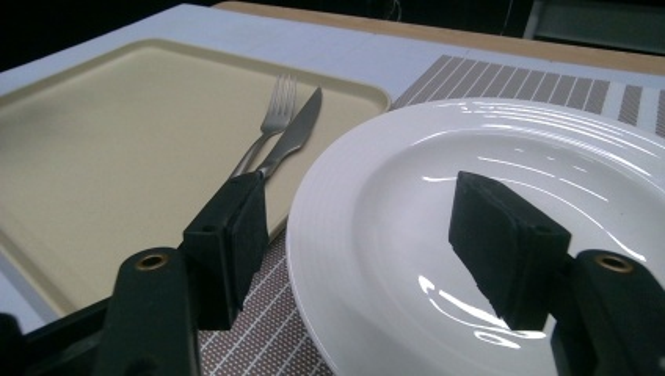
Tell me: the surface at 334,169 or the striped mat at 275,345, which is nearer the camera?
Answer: The striped mat at 275,345.
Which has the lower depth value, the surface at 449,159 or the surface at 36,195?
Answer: The surface at 449,159.
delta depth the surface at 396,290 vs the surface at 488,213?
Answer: 77 mm.
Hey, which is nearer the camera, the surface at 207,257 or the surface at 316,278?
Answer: The surface at 207,257.
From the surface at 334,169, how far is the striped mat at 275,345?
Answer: 95 mm.
